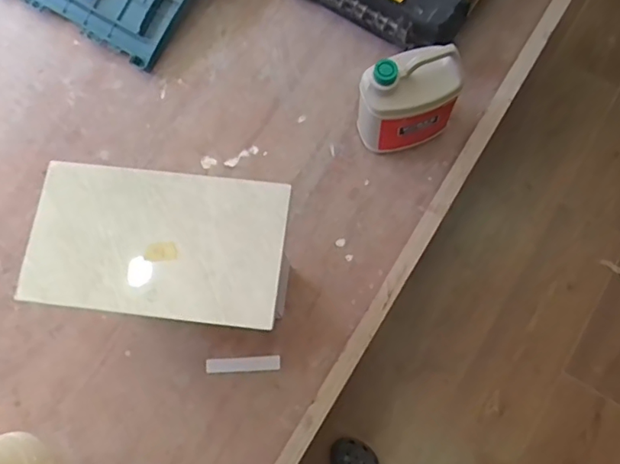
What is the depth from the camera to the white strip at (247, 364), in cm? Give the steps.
Edge pixels: (205, 367), (280, 362)
Actual size across the line of sight ≈ 13.9 cm
Size in pixels = √((280 - 205)² + (367 - 362)²) = 75 px
Focal length ≈ 530 px
Distance = focal length × actual size / size in pixels = 530 × 13.9 / 75 = 98.2 cm
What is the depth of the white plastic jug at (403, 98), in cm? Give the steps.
Edge pixels: (409, 50), (409, 148)
Actual size across the line of sight ≈ 18.2 cm
Size in pixels = 148 - 50 = 98 px
Distance = focal length × actual size / size in pixels = 530 × 18.2 / 98 = 98.4 cm
